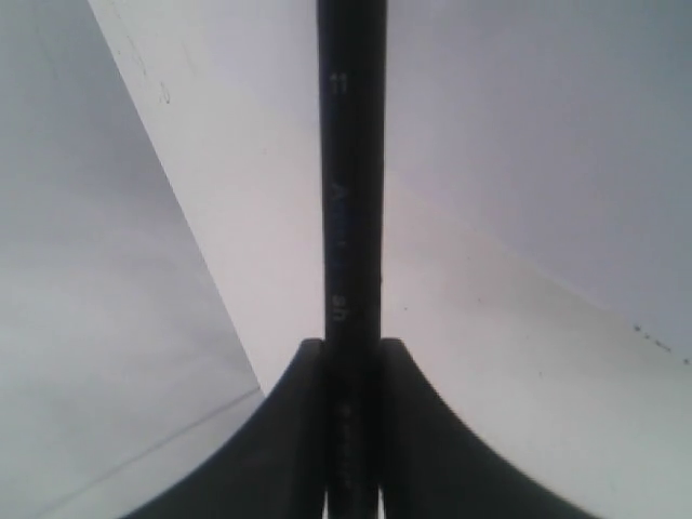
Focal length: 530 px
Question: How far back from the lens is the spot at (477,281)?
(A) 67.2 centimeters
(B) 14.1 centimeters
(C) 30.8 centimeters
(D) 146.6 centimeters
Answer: (B)

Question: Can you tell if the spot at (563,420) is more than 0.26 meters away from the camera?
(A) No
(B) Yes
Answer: (A)

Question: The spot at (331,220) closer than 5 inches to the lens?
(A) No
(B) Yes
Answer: (B)

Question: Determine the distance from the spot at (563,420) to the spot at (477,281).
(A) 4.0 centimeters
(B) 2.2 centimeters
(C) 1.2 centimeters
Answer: (A)

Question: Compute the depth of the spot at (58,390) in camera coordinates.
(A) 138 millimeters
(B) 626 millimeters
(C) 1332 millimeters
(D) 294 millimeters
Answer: (D)

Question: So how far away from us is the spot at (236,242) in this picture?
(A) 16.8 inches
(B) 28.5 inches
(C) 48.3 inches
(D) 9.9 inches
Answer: (D)

